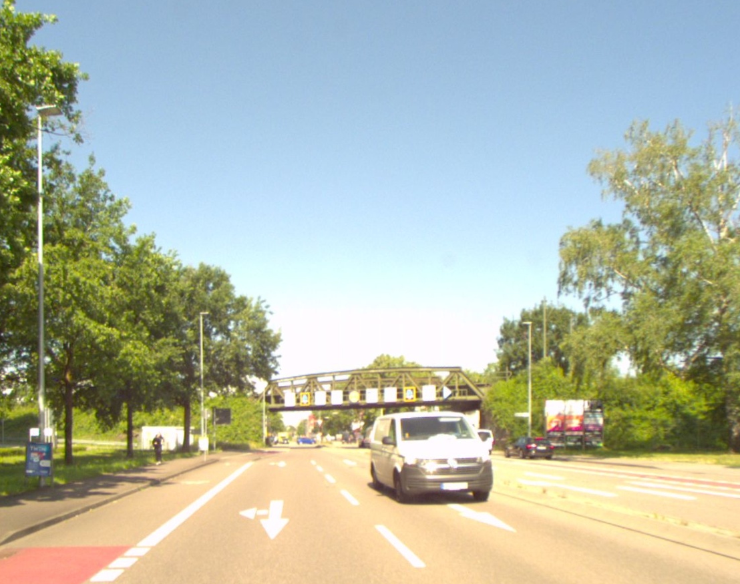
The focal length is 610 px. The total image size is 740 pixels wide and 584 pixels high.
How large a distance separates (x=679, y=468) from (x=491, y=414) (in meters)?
30.6

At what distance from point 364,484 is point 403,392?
4943 centimetres

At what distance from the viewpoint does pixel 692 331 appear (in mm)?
32964

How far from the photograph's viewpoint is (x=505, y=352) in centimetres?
8046

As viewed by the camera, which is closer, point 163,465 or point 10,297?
point 10,297

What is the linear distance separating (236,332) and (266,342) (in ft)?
7.93

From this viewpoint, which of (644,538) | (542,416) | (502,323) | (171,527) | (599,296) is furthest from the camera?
(502,323)

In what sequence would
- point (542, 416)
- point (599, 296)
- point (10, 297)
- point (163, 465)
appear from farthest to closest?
point (542, 416) > point (599, 296) > point (163, 465) > point (10, 297)

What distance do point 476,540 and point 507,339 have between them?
75.3 metres

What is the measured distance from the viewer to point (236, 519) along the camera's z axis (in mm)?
10760

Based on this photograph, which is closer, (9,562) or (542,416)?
(9,562)

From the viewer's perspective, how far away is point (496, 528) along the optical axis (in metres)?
9.57

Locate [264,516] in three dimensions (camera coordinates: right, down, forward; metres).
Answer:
(-2.09, 4.33, 11.18)

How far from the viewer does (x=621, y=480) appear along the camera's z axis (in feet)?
67.6

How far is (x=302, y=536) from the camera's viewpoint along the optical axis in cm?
885

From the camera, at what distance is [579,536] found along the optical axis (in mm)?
8793

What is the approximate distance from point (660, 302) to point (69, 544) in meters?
33.5

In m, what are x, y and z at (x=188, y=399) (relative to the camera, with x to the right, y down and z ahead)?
(-13.67, 7.70, 43.26)

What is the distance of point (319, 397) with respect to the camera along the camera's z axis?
69975mm

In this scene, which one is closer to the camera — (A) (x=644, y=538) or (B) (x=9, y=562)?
(B) (x=9, y=562)

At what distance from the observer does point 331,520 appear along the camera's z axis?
34.6ft

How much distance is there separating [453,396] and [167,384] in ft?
113

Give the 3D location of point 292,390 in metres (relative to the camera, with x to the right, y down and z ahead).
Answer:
(-9.60, 11.72, 72.32)
